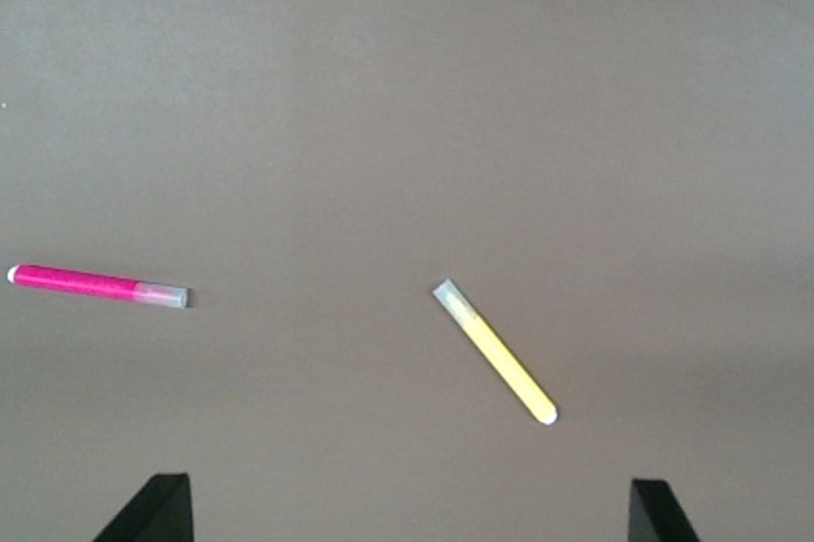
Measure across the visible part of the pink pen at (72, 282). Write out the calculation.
Real size ~ 13.8 cm
Edge pixels: (8, 273), (187, 298)
Size in the image = sqrt((187 - 8)**2 + (298 - 273)**2) = 181 px
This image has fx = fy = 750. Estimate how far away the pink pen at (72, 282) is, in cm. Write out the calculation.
Distance from the camera = focal length * real size / size in the image = 750 * 13.8 / 181 = 57.2 cm
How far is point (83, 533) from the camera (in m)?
0.59
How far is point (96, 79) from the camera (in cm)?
54.3
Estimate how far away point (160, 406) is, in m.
0.57
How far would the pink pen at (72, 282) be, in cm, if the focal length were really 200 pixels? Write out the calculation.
Distance from the camera = focal length * real size / size in the image = 200 * 13.8 / 181 = 15.2 cm
